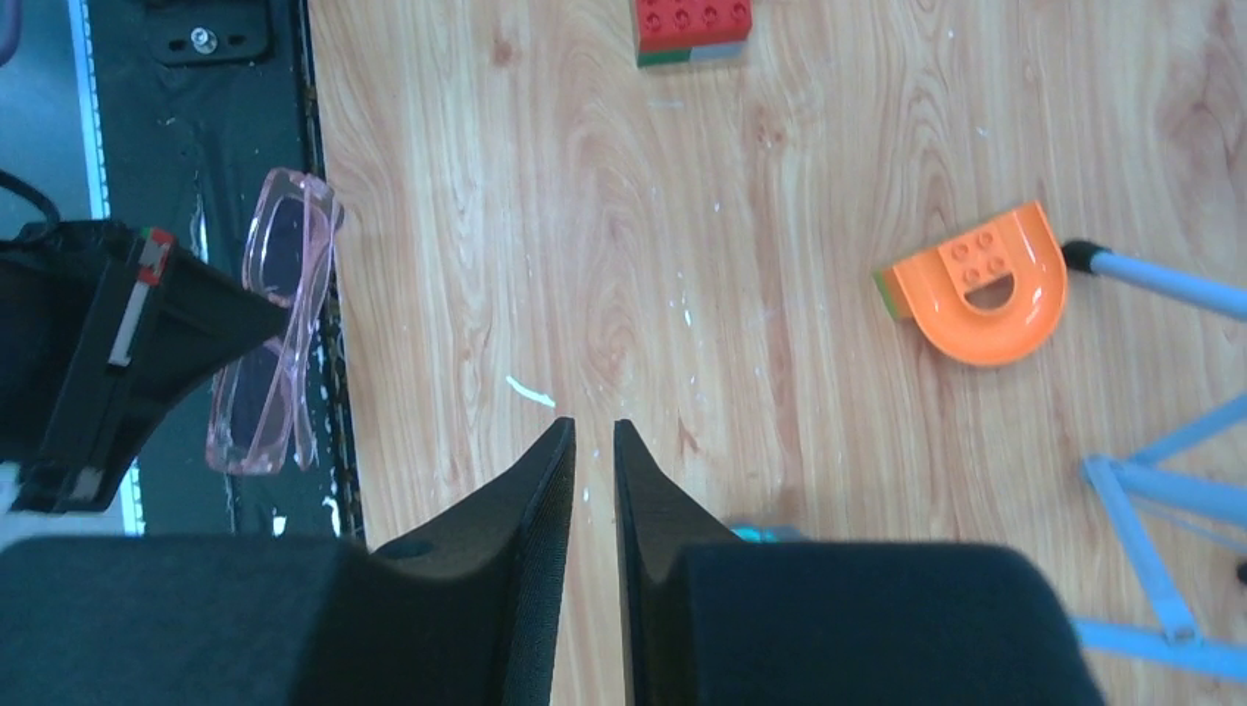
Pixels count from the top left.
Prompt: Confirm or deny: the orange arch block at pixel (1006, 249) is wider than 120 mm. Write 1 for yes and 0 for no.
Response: 0

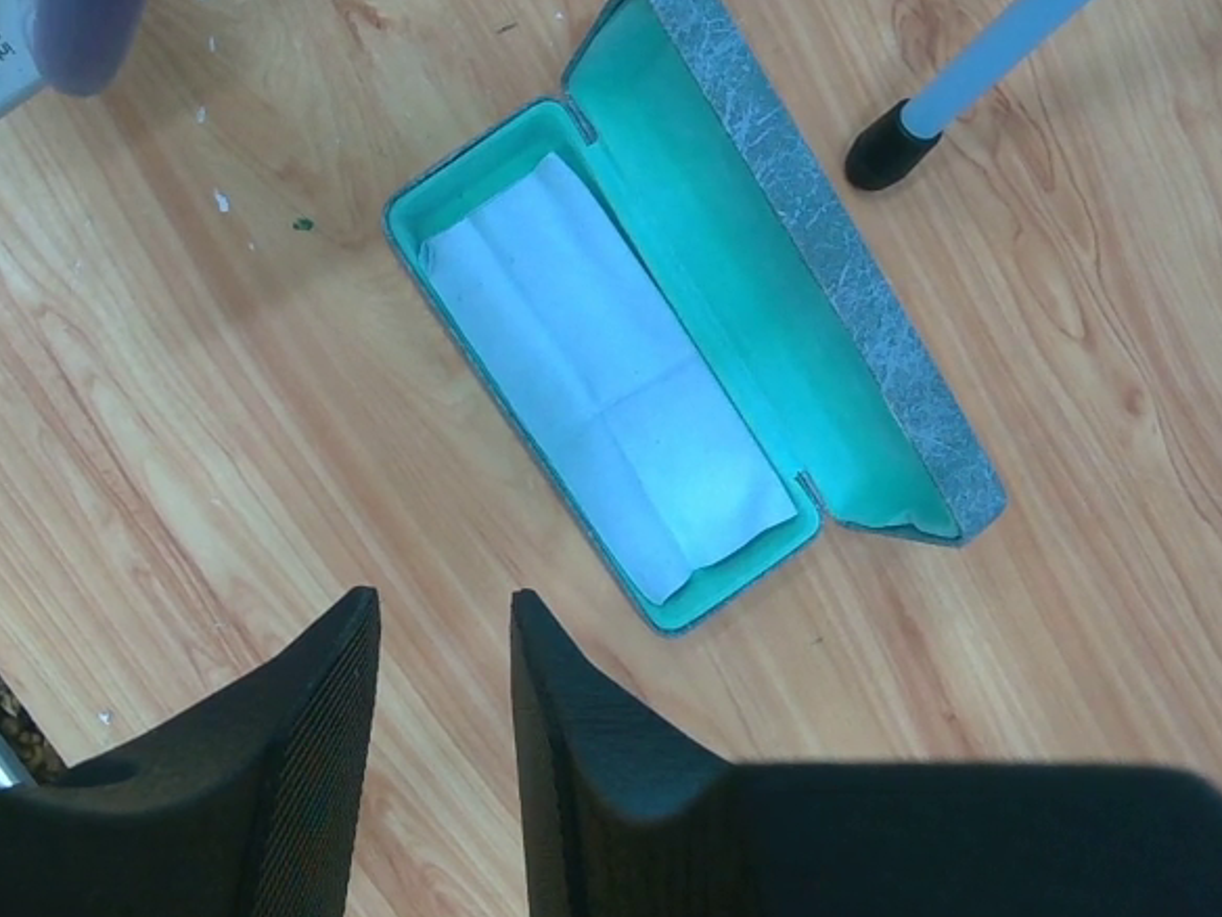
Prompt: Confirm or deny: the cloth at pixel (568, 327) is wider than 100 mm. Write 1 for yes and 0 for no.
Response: 0

